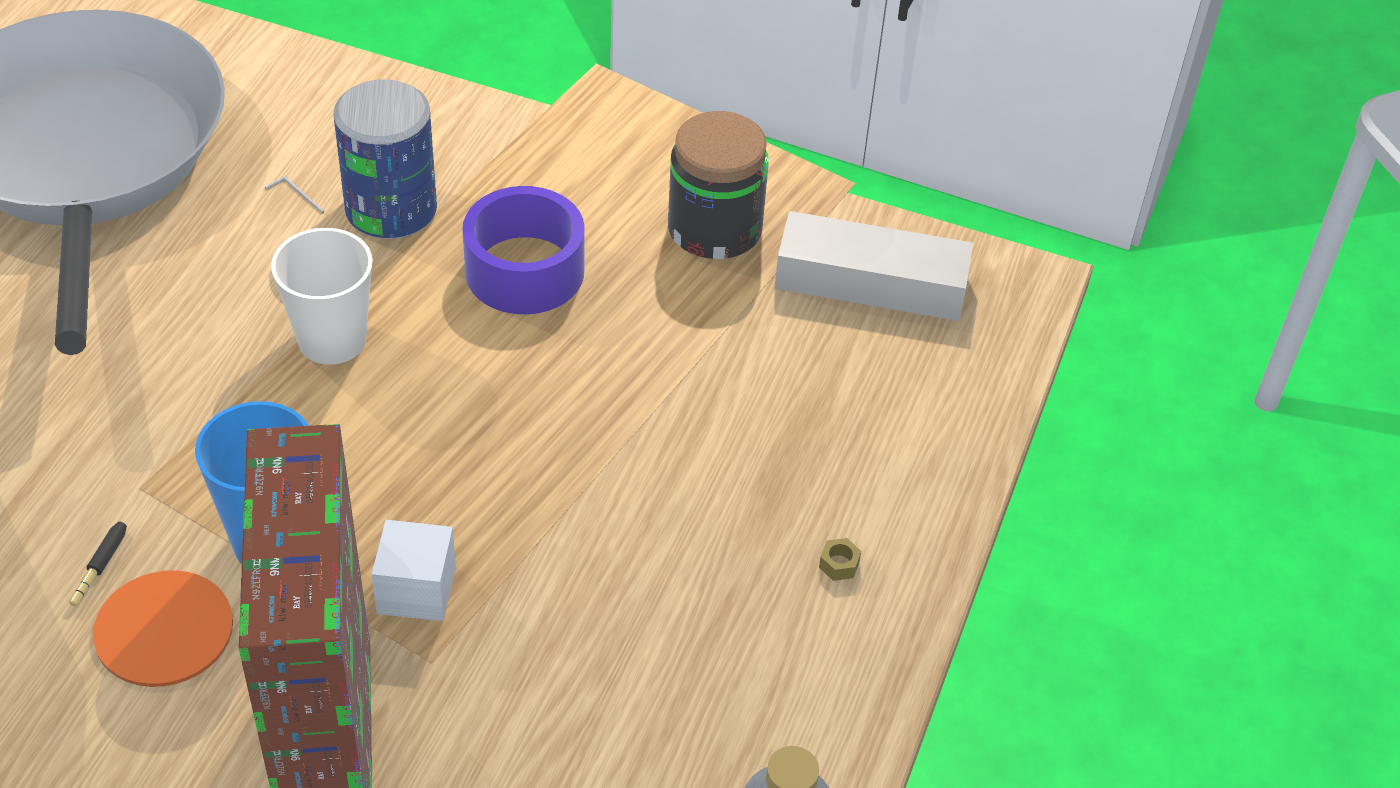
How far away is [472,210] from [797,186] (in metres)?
0.280

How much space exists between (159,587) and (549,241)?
1.412 ft

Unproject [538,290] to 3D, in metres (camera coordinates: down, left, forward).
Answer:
(-0.080, 0.124, 1.568)

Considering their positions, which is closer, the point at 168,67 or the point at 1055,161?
the point at 168,67

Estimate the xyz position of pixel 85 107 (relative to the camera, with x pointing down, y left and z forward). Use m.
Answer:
(-0.241, 0.517, 1.714)

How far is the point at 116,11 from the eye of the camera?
1734mm

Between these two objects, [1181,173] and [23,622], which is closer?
[23,622]

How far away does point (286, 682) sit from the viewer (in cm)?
112.8

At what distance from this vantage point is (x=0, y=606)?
1.388 m

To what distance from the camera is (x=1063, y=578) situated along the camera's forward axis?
2.274 meters

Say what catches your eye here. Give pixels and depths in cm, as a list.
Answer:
- jar (718,185): 157.1 cm
- hex key (297,189): 166.2 cm

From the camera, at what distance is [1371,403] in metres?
2.467

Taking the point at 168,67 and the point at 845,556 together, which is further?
the point at 168,67

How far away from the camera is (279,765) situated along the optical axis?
3.913 feet

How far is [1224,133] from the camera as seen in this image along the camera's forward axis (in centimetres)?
277.8

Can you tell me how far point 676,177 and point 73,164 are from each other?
0.502 meters

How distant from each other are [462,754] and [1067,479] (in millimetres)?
1199

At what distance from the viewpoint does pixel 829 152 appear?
8.868 ft
